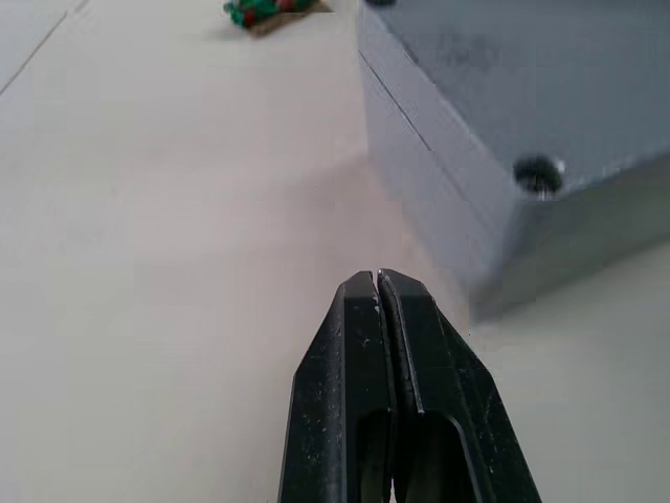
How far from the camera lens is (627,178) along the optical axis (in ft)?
0.219

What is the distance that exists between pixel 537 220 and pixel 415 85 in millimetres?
35

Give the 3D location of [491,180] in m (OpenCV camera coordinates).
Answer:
(0.027, -0.012, 0.069)

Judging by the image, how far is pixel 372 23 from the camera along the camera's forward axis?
8.5 centimetres

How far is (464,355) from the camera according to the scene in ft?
0.220

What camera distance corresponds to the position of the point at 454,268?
104 millimetres

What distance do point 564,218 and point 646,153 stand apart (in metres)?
0.015

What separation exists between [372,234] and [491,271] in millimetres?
47

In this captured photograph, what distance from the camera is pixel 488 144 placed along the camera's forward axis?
0.220ft

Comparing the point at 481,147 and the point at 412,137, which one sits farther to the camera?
the point at 412,137

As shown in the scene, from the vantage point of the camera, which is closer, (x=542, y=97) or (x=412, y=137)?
(x=542, y=97)

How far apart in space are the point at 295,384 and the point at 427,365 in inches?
0.81

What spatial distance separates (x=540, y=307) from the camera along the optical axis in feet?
0.361

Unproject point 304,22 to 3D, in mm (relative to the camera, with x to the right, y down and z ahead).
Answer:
(-14, -103, 182)

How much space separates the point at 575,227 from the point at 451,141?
0.028m

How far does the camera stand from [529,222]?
6.9cm

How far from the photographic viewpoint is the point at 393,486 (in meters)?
0.066

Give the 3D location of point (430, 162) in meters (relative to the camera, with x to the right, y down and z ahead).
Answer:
(0.021, -0.019, 0.089)

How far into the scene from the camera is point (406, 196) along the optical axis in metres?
0.118
